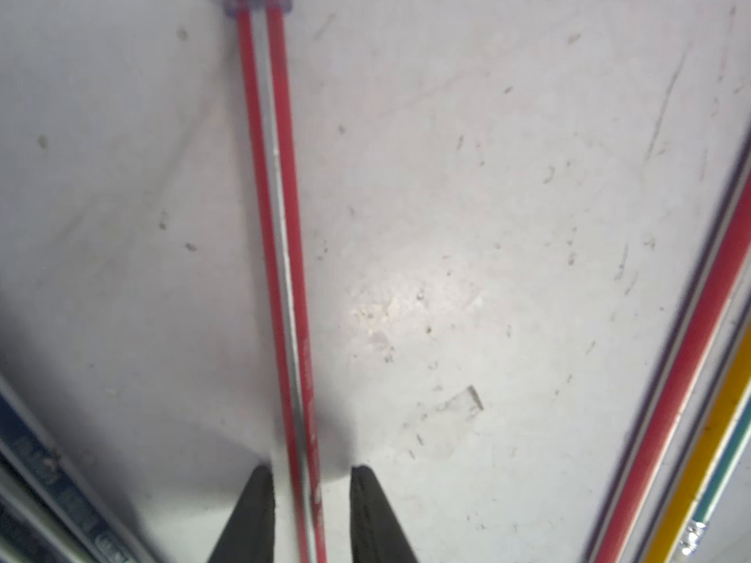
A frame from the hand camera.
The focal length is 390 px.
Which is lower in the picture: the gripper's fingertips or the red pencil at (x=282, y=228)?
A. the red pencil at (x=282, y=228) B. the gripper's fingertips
B
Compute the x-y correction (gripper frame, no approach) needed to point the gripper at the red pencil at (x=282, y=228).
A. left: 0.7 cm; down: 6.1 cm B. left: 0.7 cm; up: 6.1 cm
B
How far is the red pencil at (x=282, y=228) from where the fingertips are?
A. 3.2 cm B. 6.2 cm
B
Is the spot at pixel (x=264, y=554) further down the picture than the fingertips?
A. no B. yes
B
